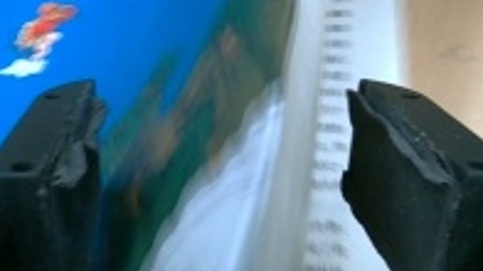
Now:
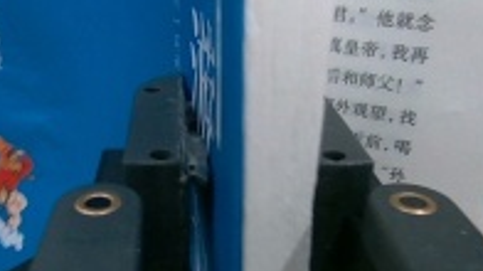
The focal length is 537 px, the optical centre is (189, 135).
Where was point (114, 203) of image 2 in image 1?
on the gripper
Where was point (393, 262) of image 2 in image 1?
on the gripper
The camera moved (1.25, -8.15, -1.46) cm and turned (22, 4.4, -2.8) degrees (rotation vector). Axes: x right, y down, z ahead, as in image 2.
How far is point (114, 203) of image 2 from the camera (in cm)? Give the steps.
Match in image 1: it moves with the camera, so can't triangulate
Estimated depth ≈ 7.6 cm
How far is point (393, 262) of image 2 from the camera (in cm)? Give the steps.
Match in image 1: it moves with the camera, so can't triangulate
Estimated depth ≈ 6.8 cm
